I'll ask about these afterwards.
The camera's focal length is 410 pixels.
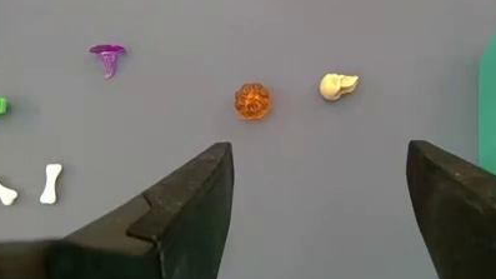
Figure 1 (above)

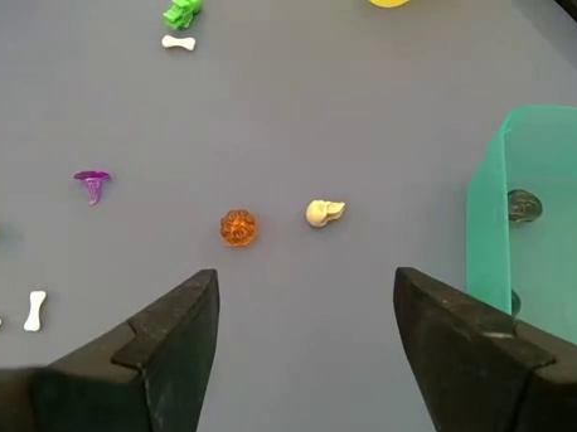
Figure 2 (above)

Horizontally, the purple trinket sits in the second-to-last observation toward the left.
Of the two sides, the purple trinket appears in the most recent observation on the left.
